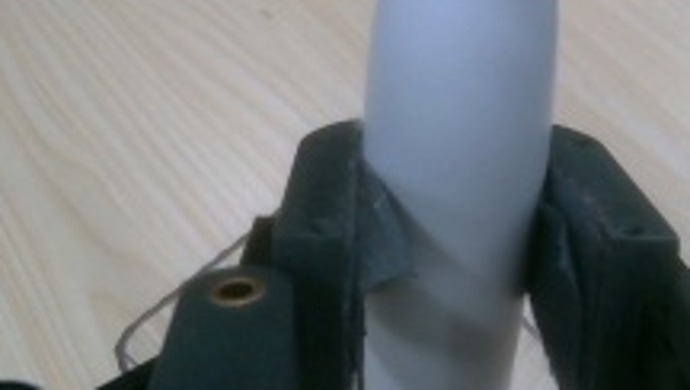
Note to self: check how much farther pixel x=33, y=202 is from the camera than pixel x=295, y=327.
roughly 10.4 inches
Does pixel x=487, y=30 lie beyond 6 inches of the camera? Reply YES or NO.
NO
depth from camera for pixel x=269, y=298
roughly 2.7 inches
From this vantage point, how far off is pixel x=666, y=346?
roughly 2.9 inches
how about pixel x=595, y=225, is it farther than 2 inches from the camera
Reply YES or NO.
YES
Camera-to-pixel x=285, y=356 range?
roughly 2.4 inches
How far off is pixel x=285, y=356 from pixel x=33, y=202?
roughly 12.0 inches
